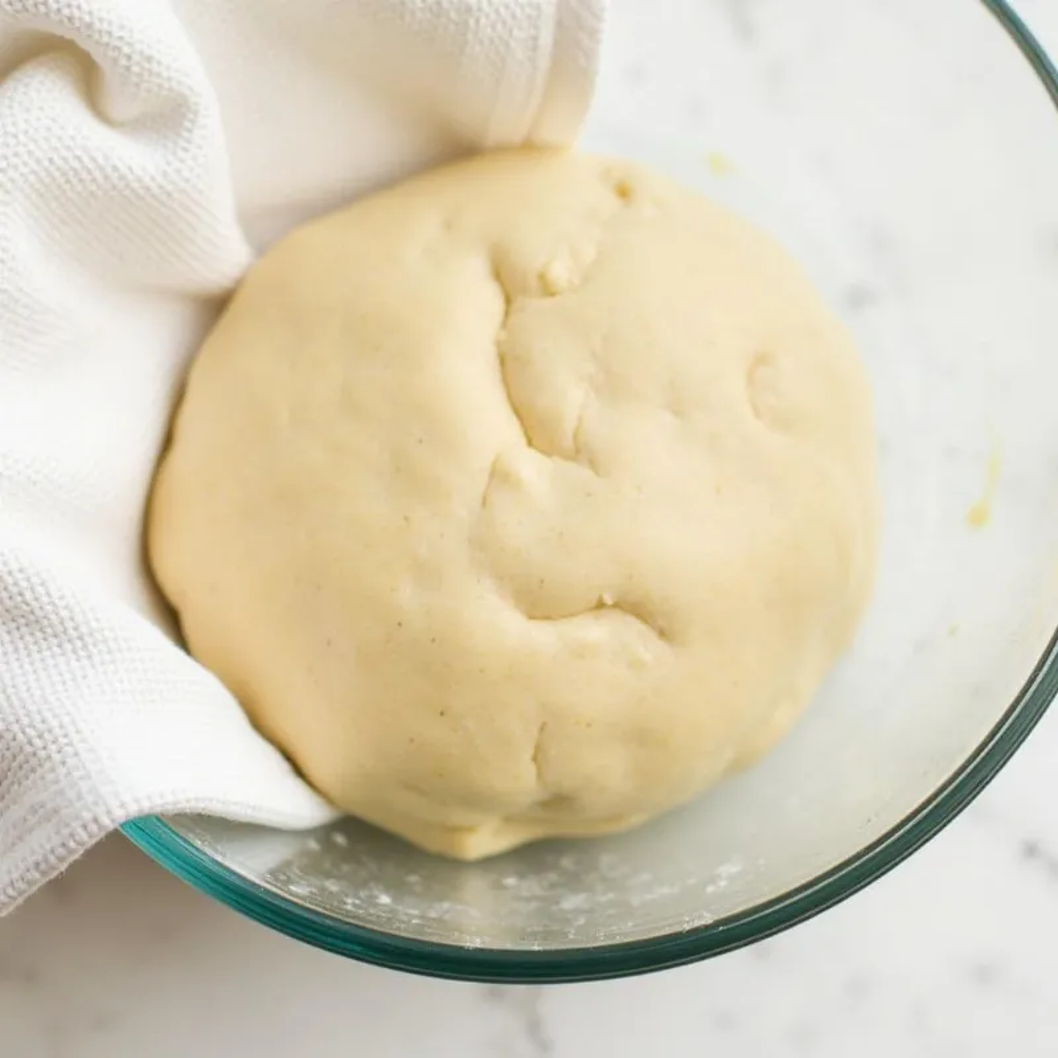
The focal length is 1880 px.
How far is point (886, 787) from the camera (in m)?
0.449
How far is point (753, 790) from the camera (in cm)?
46.7
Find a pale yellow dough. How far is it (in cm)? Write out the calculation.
Position in the image: (520, 500)
Opposite edges: (176, 606), (864, 389)
Span in pixels = sqrt((864 - 176)**2 + (606 - 389)**2) = 721 px
True span ~ 16.5 cm
Distance from the camera = focal length * true span / span in pixels = 1880 * 16.5 / 721 = 43.0 cm
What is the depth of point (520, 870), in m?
0.456
